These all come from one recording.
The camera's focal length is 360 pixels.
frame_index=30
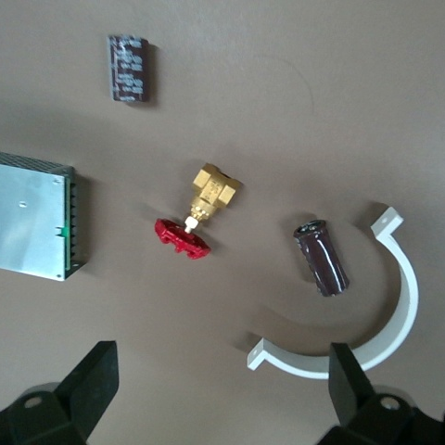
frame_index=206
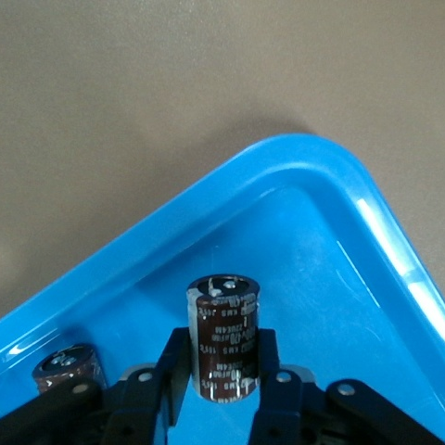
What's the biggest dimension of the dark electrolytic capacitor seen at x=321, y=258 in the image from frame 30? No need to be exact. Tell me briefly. Maybe 7cm.
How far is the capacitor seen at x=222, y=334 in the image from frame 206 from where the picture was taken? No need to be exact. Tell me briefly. Around 14cm.
